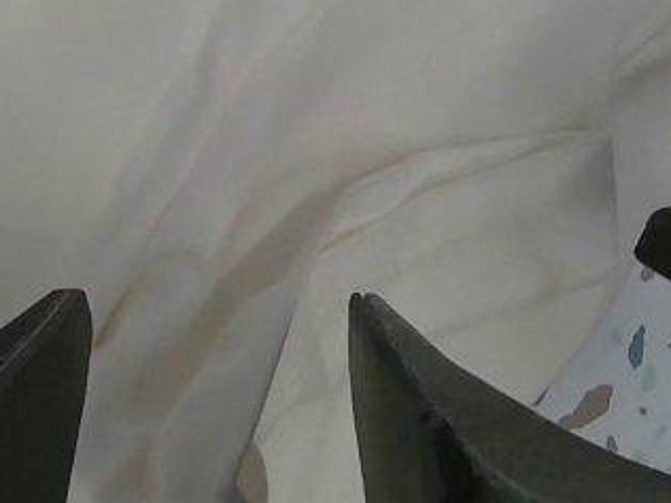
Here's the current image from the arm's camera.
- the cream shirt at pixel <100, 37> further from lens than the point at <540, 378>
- No
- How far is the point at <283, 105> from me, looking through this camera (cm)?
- That's 22cm.
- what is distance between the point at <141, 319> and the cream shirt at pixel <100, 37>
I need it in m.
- That's roughly 0.07m.
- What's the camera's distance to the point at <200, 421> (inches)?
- The point at <200, 421> sits about 8in away.
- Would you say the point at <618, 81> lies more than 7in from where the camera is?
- Yes
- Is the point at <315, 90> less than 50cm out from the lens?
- Yes
